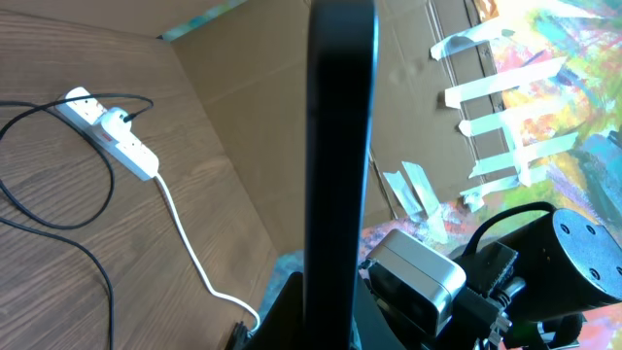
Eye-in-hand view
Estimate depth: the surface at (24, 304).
38.7 cm
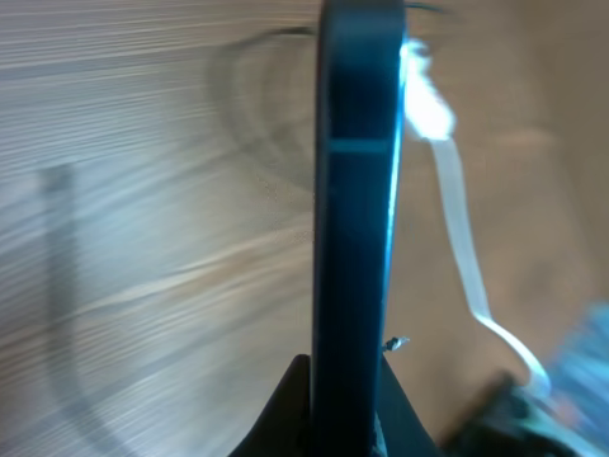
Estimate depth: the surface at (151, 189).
40.7 cm
